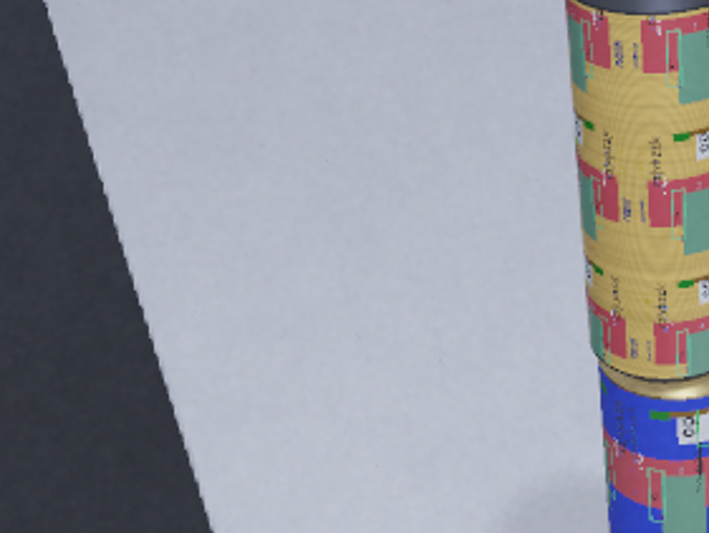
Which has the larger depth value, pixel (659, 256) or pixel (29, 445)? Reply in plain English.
Pixel (29, 445) is the farther one.
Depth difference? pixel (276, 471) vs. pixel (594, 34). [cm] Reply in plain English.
Depth difference is 54.0 centimeters.
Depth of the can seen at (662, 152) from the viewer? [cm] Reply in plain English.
47.2 centimeters, roughly.
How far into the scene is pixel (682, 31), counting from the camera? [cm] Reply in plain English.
It's about 45.2 centimeters away.
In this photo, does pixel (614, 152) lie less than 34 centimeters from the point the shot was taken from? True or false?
False.
